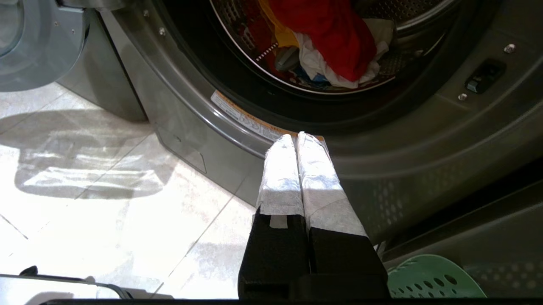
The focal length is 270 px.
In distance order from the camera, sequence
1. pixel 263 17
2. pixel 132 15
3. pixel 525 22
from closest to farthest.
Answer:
1. pixel 525 22
2. pixel 132 15
3. pixel 263 17

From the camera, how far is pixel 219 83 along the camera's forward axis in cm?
49.4

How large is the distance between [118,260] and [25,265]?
20.5cm

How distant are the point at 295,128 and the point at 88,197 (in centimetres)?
60.4

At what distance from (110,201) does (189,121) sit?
348mm

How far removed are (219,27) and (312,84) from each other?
0.242m

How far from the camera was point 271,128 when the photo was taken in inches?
20.42

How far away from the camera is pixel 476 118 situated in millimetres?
321

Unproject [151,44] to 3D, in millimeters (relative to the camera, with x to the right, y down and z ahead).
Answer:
(-216, -196, 491)

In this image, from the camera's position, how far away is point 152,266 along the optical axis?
0.670m

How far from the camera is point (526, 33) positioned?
0.249 meters

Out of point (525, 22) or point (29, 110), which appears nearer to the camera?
point (525, 22)

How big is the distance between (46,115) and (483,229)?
1.111 metres

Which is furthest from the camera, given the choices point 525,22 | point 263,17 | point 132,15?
point 263,17

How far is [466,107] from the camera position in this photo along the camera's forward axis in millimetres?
320

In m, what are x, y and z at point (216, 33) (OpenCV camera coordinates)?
(-0.102, -0.221, 0.504)

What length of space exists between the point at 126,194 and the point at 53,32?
447mm

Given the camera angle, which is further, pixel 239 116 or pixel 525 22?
pixel 239 116

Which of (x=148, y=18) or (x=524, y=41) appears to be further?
(x=148, y=18)

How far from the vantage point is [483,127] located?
32.0 centimetres

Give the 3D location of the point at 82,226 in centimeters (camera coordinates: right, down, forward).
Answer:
(-48.1, 18.6, 69.4)

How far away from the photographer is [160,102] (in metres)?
0.599

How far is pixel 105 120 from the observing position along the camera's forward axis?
0.841 m
